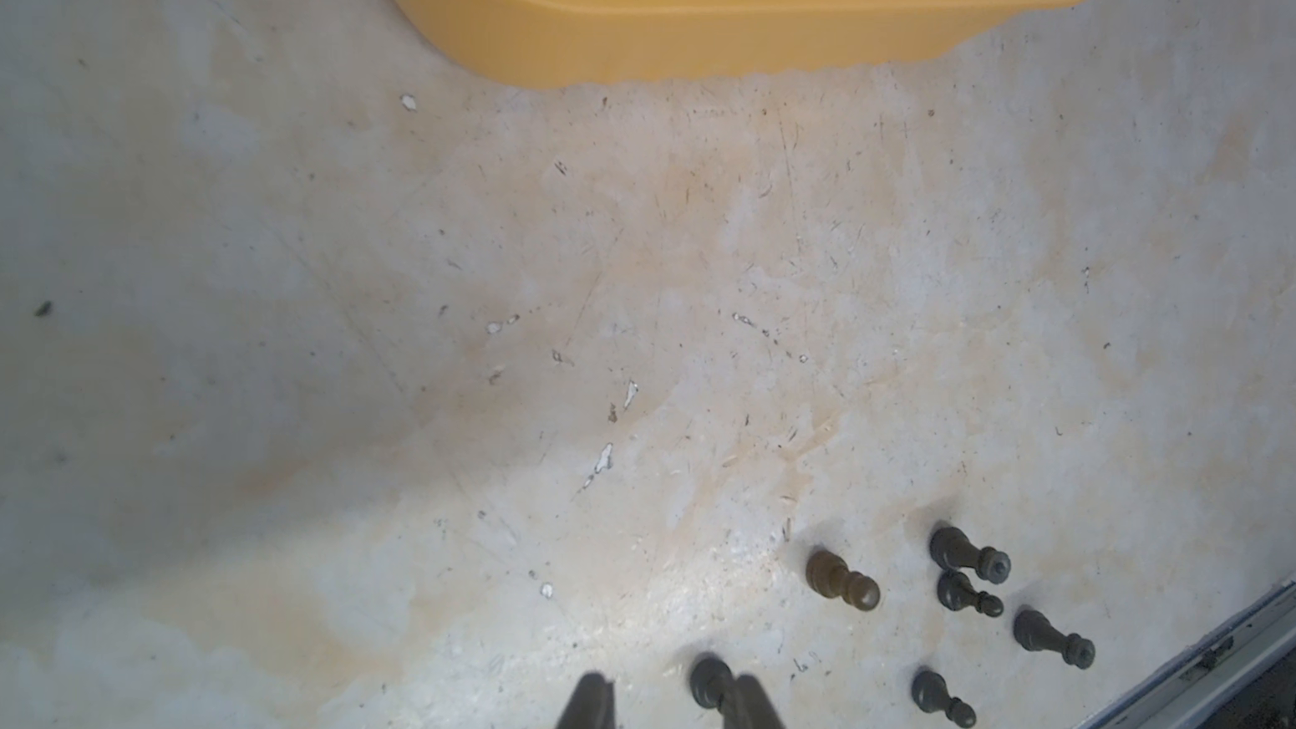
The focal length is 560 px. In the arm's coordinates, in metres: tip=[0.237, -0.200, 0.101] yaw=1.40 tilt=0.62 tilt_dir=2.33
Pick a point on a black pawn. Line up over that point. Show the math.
Black pawn: pixel (1037, 633)
Where the gripper would land: (538, 543)
Offset right in the picture ~ 0.219 m
Offset up in the picture ~ -0.059 m
Picture right, in the arm's axes = (cos(yaw), sin(yaw)) = (cos(1.40), sin(1.40)) = (0.170, 0.985)
Picture up, in the arm's axes = (-sin(yaw), cos(yaw)) = (-0.985, 0.170)
Move = offset right * picture right + offset up * picture up = 0.219 * (0.170, 0.985) + (-0.059) * (-0.985, 0.170) = (0.095, 0.206) m
Target = tip + move = (0.237, -0.200) + (0.095, 0.206) = (0.332, 0.006) m
Length of the move = sqrt(0.095**2 + 0.206**2) = 0.227 m
Lined up before moving (within 0.02 m)? 0.227 >= 0.02, so no
